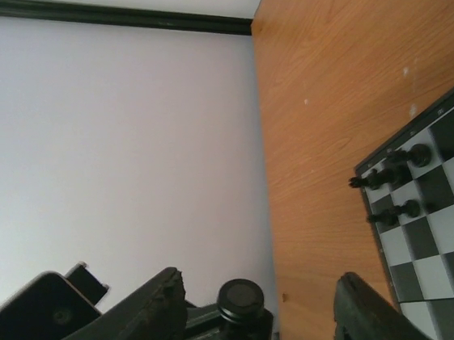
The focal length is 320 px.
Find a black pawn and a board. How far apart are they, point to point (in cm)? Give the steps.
Black pawn: pixel (417, 156), depth ≈ 24.7 cm
Board: pixel (443, 255), depth ≈ 24.1 cm
Difference in the image plane ≈ 7.8 cm
Depth difference = 24.7 - 24.1 = 0.6 cm
Distance = √(difference in the image plane² + depth difference²) = √(7.8² + 0.6²) = 7.8 cm
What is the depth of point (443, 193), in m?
0.238
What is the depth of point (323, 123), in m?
0.440
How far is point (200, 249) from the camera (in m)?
0.673
